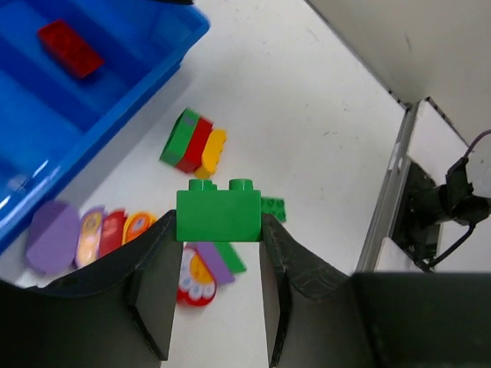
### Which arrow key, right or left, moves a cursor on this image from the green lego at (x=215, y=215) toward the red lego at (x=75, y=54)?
left

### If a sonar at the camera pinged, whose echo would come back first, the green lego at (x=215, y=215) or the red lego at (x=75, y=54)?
the green lego

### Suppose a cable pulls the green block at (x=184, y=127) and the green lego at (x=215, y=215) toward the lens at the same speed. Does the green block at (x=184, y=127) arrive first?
no

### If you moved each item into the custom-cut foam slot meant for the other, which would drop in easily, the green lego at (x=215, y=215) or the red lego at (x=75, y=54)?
the green lego

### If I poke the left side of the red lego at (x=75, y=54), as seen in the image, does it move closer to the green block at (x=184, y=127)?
yes

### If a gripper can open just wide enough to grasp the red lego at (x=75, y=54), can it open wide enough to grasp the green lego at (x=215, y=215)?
yes

